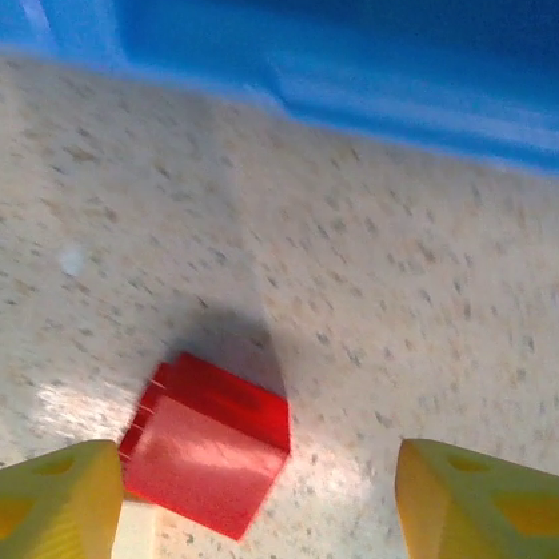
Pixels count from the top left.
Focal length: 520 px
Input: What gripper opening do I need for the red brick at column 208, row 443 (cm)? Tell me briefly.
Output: About 4.2 centimetres across.
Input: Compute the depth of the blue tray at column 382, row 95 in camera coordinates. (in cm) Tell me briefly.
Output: Around 10.2 centimetres.
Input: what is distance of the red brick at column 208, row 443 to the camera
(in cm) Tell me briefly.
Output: Around 13.7 centimetres.
